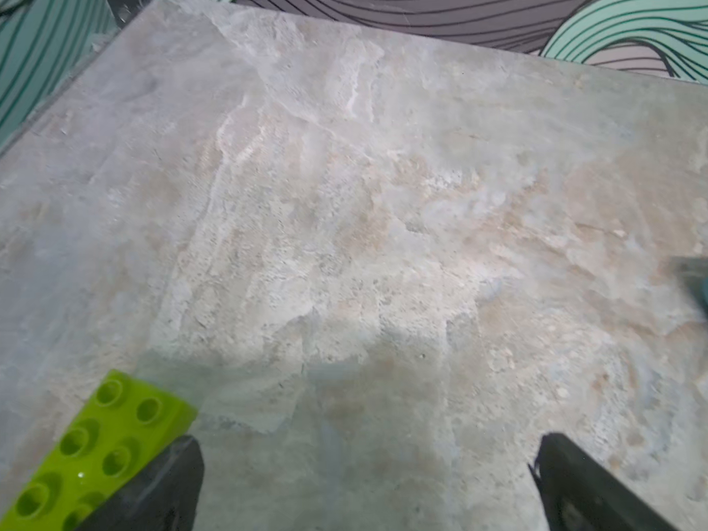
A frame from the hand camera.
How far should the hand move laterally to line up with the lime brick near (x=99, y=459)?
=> 9.6cm to the left
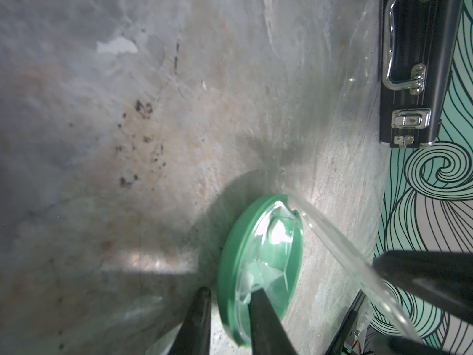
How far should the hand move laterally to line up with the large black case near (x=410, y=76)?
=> 22.7cm to the right
